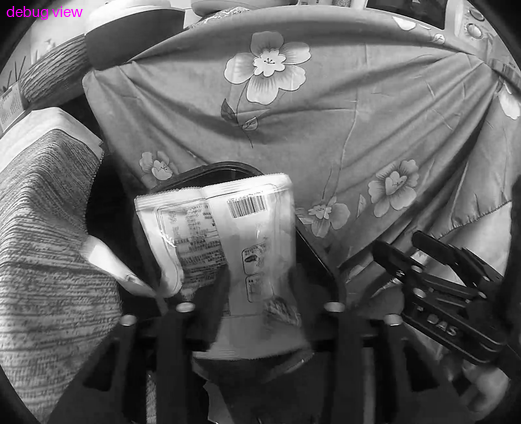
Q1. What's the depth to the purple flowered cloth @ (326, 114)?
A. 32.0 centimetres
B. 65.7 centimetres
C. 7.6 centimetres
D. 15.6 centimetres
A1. A

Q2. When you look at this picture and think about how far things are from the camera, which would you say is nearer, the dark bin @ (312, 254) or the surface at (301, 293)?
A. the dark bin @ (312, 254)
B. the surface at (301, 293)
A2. B

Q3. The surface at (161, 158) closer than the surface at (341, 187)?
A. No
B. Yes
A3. A

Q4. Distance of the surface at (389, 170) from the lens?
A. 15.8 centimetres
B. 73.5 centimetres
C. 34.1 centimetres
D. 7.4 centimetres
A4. C

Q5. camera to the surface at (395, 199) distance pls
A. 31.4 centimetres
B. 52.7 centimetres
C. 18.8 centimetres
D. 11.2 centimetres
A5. A

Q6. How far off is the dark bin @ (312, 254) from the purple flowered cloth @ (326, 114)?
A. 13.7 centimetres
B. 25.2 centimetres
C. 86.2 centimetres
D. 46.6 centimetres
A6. B

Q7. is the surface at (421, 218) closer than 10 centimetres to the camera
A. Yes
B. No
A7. B

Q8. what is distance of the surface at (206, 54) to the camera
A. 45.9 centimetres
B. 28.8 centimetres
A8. B

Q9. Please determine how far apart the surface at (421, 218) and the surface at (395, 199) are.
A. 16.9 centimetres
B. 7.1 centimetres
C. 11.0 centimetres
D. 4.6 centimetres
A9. B

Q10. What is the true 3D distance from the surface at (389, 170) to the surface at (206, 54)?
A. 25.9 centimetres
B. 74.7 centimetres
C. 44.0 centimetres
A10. C

